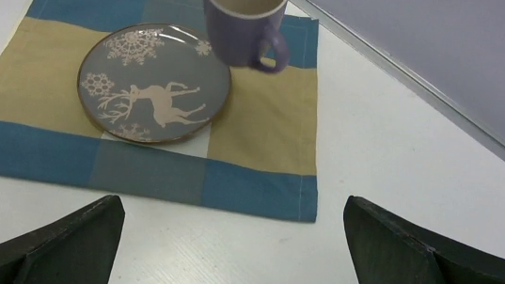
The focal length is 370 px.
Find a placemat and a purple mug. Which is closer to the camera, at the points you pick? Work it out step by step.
Placemat: pixel (25, 129), depth: about 47.5 cm
Purple mug: pixel (245, 1), depth: about 37.5 cm
Comparison: 37.5 < 47.5
Answer: purple mug
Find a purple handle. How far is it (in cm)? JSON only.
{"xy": [273, 37], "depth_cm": 35.3}
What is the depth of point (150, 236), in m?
0.434
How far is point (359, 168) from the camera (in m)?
0.509
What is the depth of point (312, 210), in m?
0.467
